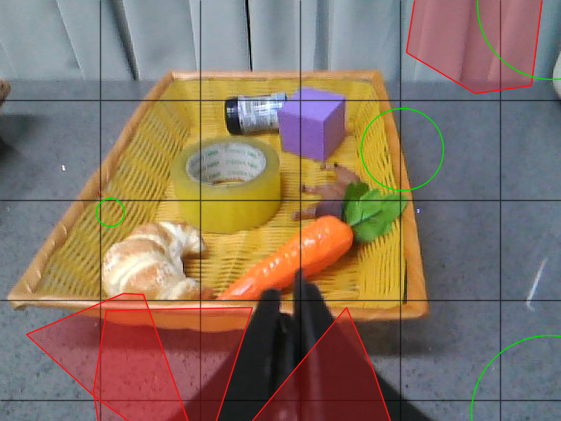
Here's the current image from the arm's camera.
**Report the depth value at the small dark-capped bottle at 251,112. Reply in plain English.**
About 57.7 centimeters.

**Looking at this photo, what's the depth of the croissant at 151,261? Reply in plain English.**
37.3 centimeters from the camera.

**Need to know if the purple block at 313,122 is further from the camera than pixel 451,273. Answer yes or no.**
yes

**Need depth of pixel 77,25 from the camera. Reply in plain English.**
72.0 centimeters.

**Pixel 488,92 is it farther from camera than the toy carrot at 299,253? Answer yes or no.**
yes

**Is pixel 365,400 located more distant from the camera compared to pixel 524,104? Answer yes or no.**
no

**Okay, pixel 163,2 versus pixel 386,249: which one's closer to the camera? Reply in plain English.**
I'd say pixel 386,249.

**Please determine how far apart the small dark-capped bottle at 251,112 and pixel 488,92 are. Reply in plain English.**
approx 37.2 centimeters

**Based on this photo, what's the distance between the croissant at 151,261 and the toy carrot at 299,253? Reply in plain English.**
Looks like 11.8 centimeters.

